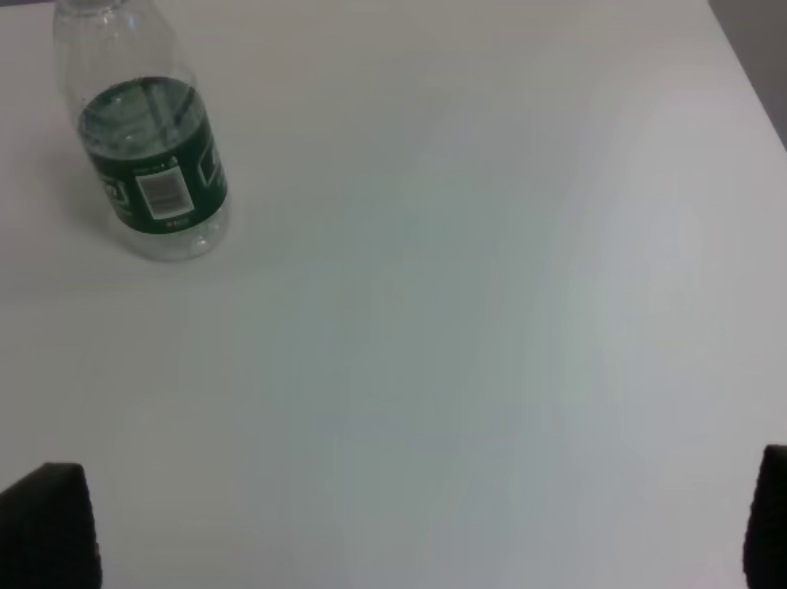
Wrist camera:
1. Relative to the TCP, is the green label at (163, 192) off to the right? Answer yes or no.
no
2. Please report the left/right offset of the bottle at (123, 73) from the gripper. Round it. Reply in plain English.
The left/right gap between the gripper fingers and the bottle at (123, 73) measures 12 centimeters to the left.
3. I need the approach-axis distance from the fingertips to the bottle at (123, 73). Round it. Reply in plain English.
In the pointing direction, the distance still to close between the jaws and the bottle at (123, 73) is 27 centimeters.
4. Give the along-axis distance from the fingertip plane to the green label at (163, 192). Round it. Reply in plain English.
For the fingertips to be even with the green label at (163, 192), the arm must advance 29 centimeters.
